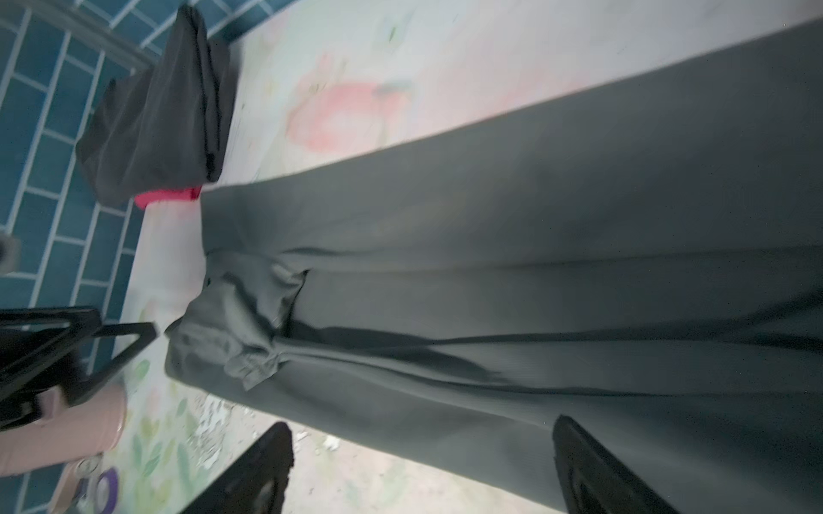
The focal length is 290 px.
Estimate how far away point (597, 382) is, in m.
0.158
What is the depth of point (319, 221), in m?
0.290
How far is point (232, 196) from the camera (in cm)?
37.3
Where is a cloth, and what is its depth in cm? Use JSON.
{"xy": [152, 141], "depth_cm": 40.2}
